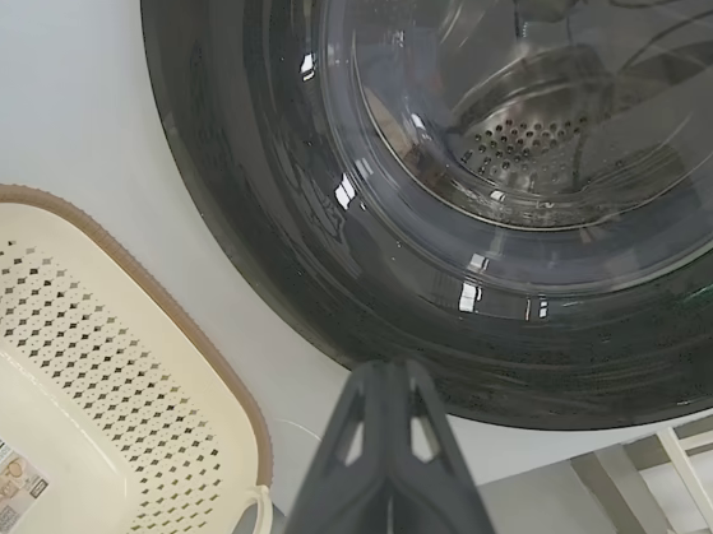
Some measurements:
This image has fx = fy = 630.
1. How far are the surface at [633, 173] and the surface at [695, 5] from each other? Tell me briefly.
Close to 104 mm.
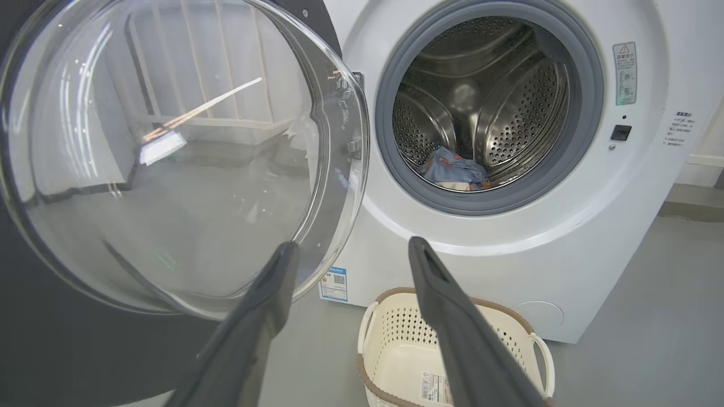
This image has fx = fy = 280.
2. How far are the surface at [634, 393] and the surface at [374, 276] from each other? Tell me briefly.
Close to 535 mm.
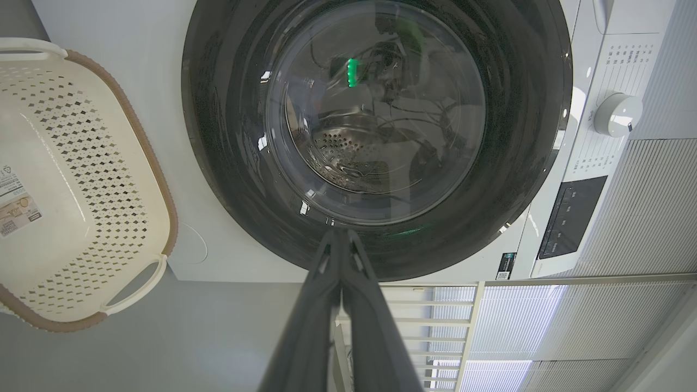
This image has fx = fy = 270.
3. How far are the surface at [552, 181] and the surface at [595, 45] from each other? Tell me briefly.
Close to 173 mm.
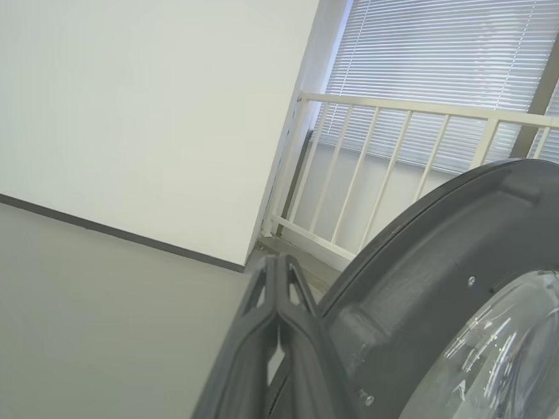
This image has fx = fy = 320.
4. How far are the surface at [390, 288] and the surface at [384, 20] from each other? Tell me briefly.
Close to 1999 mm.
